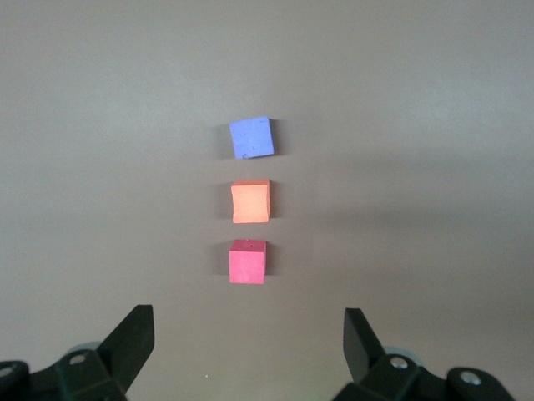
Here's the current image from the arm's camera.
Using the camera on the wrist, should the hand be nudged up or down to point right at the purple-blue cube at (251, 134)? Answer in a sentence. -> Seen from the hand camera, aiming at the purple-blue cube at (251, 134) calls for a shift up.
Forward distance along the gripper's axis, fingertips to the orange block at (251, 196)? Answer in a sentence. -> The remaining forward travel before the fingers are even with the orange block at (251, 196) is 14.7 in.
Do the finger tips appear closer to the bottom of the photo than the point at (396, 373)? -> No.
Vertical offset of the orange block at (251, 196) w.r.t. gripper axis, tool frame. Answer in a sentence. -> In the wrist camera image, the vertical offset of the orange block at (251, 196) from the gripper's pointing line is 1.6 in up.
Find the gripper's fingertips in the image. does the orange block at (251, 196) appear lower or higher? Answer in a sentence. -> In the image, the orange block at (251, 196) appears higher than the gripper's fingertips.
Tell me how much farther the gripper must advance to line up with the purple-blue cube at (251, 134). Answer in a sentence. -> The approach-axis offset between the TCP and the purple-blue cube at (251, 134) is 14.2 in.
